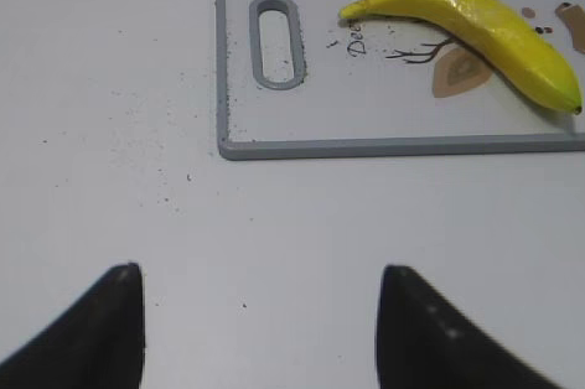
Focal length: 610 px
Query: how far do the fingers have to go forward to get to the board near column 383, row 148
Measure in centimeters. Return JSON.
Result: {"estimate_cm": 28.8}
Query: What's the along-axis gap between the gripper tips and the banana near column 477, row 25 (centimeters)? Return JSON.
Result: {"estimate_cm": 35.4}
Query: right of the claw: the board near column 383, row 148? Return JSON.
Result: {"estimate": true}
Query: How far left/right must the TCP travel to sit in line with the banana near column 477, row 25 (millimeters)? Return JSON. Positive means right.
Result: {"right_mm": 164}
